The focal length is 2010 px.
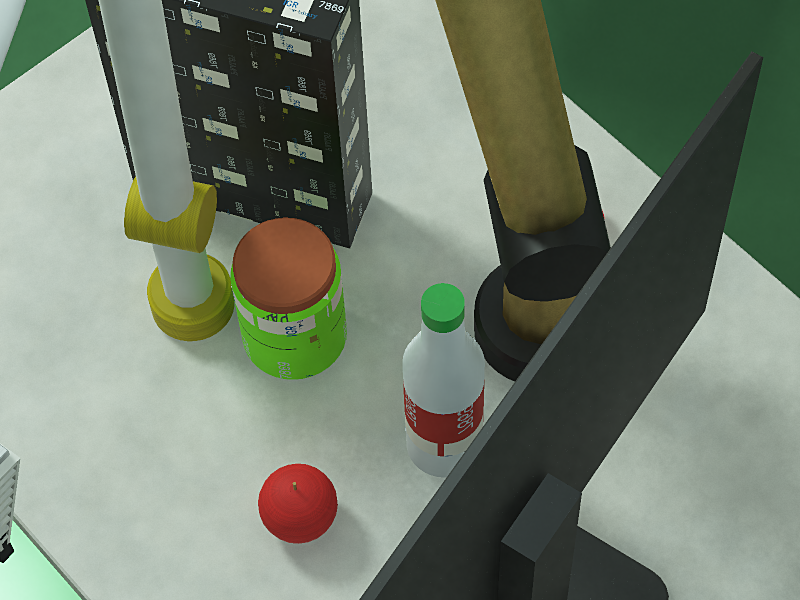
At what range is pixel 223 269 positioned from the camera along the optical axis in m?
1.62

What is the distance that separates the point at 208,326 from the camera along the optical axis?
1.61 metres

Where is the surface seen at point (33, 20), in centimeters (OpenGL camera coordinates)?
(-51.8, 39.5, -284.3)

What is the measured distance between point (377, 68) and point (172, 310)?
305 mm

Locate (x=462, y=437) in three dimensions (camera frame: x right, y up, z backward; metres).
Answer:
(0.047, -0.103, -1.512)

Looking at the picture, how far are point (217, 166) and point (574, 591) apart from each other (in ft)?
1.46

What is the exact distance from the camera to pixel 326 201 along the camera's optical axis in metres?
1.61

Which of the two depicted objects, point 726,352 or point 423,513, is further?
point 726,352

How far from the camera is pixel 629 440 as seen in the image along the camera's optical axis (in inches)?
62.24

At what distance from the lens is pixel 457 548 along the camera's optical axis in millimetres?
1152

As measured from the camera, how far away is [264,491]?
1518 mm

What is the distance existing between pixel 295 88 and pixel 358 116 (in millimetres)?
93

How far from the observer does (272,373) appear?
160.5 centimetres

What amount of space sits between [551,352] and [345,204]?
52.4 centimetres

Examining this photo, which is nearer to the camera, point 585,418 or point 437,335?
point 585,418

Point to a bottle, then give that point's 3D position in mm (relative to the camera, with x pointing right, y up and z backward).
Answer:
(442, 384), at (30, -60, -1438)

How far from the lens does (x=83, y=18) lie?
9.326 ft

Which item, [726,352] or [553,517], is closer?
[553,517]
